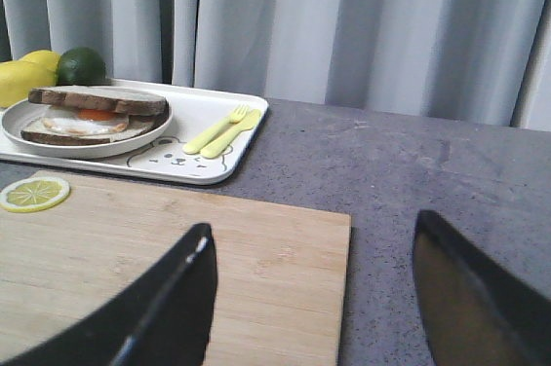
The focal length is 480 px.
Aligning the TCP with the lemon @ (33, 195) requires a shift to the left.
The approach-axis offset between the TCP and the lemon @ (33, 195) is 30.2cm.
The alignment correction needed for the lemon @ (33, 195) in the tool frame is 26.4cm to the left and 15.4cm down.
